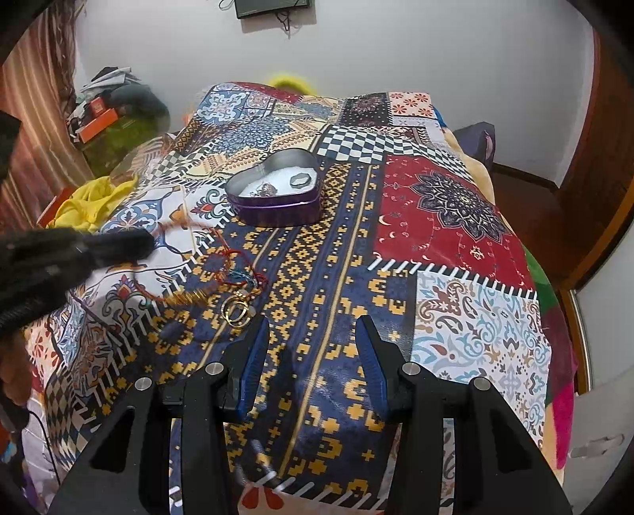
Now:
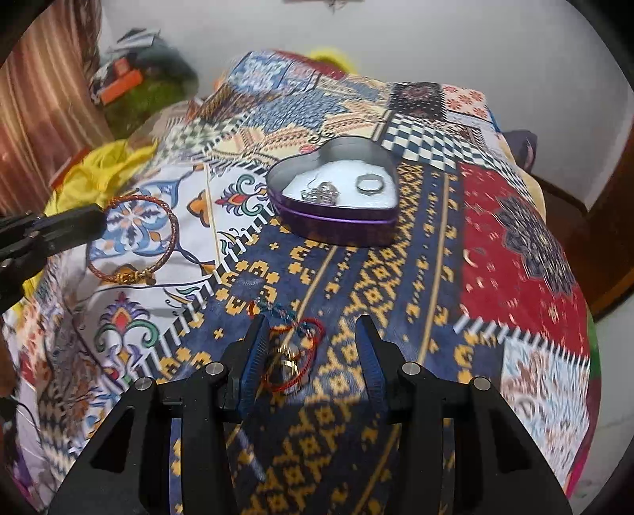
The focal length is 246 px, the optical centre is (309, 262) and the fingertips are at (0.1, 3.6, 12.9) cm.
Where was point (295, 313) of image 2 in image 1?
[247, 273]
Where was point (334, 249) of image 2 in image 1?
[276, 230]
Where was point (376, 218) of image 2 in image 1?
[300, 201]
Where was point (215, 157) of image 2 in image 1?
[188, 179]
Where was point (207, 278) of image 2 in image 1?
[186, 262]
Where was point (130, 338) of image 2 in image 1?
[130, 304]
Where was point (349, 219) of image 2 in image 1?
[282, 205]
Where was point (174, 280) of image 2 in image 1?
[162, 265]
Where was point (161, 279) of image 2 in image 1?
[153, 265]
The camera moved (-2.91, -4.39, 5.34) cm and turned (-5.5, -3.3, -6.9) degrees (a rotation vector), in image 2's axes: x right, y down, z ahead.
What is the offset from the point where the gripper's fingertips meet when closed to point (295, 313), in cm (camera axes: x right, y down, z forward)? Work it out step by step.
Match in image 1: (247, 273)
Lens distortion: small
Corrected for the turn = (247, 273) rotated by (5.5, 3.3, 6.9) degrees = (262, 243)
Parallax in y = 243 - 313 = -70 px
Pixels from centre = 243 - 262 = -19 px
Depth = (focal length × move down - pixels from centre × move ahead) / parallax = (246 × (-4.39) - (-19) × 5.34) / (-70) = (-1079.94 - (-101.46)) / (-70) = -978.48 / (-70) = 14.0 cm
Right of the camera = (x - centre x) × depth / focal length = (295 - 309) × 14.0 / 246 = -0.8 cm
Down from the camera = (y - centre y) × depth / focal length = (313 - 262) × 14.0 / 246 = 2.9 cm
Offset = (right, down, depth) - fingertips = (-0.8, 2.9, 14.0) - (0.1, 3.6, 12.9) = (-0.9, -0.7, 1.1) cm
Between the fingers? maybe
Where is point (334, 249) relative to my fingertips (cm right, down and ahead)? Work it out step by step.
Match in image 1: (276, 230)
Lens distortion: small
Corrected for the turn = (276, 230) rotated by (5.5, 3.3, 6.9) degrees = (295, 203)
Parallax in y = 203 - 249 = -46 px
Pixels from centre = 203 - 262 = -59 px
Depth = (focal length × move down - pixels from centre × move ahead) / parallax = (246 × (-4.39) - (-59) × 5.34) / (-46) = (-1079.94 - (-315.06)) / (-46) = -764.88 / (-46) = 16.6 cm
Right of the camera = (x - centre x) × depth / focal length = (334 - 309) × 16.6 / 246 = 1.7 cm
Down from the camera = (y - centre y) × depth / focal length = (249 - 262) × 16.6 / 246 = -0.9 cm
Offset = (right, down, depth) - fingertips = (1.7, -0.9, 16.6) - (0.1, 3.6, 12.9) = (1.6, -4.5, 3.7) cm
Between the fingers? no
